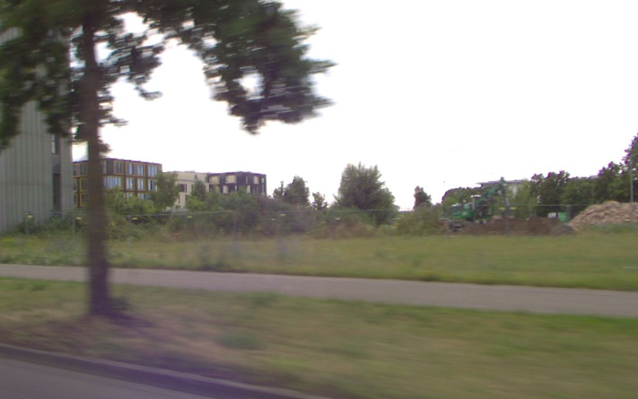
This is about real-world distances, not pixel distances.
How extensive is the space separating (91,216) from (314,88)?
11.8 feet

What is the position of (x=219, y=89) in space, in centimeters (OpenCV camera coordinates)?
(-131, -137, 729)

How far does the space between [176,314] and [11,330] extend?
2.47 m

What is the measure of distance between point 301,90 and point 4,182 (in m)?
37.3

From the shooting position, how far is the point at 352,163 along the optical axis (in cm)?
7751

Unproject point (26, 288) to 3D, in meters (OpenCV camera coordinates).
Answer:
(-6.45, 1.88, 11.72)

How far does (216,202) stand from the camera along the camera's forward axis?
166 ft

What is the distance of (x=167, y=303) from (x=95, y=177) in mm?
2996

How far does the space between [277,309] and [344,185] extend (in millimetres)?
66057

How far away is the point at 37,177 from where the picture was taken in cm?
3939

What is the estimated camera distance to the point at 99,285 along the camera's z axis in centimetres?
754

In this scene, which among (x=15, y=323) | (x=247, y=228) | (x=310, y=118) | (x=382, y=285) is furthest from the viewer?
(x=247, y=228)

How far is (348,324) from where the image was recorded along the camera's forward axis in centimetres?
817

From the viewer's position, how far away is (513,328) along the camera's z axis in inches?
305

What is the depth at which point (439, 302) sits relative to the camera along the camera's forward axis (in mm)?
9688

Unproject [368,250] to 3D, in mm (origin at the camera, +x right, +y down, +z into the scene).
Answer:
(2037, 2106, 24331)

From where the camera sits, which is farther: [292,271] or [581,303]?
[292,271]

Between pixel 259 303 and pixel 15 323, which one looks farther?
pixel 259 303

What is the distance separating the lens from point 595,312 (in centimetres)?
883

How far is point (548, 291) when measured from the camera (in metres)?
10.8

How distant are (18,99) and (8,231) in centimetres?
3112

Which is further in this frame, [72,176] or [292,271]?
[72,176]

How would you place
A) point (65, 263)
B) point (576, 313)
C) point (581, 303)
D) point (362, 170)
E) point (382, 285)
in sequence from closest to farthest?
point (576, 313)
point (581, 303)
point (382, 285)
point (65, 263)
point (362, 170)
